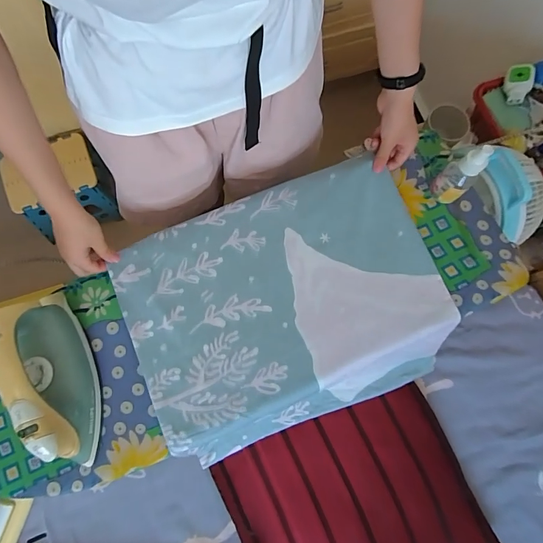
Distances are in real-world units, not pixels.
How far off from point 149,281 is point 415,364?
47.4cm

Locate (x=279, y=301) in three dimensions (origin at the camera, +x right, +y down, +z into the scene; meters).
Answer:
(0.011, 0.046, 0.552)

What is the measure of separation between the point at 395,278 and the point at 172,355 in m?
0.35

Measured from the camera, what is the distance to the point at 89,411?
47.6 cm

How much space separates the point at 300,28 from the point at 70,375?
1.722 feet

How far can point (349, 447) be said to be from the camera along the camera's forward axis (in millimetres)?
656

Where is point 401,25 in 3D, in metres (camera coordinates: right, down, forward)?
(0.155, -0.296, 0.443)

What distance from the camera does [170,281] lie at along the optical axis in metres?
0.55

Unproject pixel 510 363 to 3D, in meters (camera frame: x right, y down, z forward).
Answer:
(0.483, 0.187, 0.752)

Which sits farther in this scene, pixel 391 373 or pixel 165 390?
pixel 391 373

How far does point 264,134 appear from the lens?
548 mm

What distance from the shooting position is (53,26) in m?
0.39

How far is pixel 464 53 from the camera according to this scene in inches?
33.57

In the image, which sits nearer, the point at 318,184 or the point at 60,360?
the point at 60,360

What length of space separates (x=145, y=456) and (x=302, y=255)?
0.37 metres

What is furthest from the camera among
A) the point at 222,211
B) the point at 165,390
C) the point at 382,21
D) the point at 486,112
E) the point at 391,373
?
the point at 486,112

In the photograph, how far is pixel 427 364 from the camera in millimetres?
666

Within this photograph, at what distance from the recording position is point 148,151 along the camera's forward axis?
50.4 centimetres

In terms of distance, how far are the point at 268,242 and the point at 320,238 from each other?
82 millimetres

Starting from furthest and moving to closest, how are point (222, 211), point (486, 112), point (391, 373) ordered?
point (486, 112) → point (391, 373) → point (222, 211)

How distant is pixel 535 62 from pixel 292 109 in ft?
1.93

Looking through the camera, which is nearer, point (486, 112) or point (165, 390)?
point (165, 390)

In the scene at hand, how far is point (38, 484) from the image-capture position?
0.48 metres
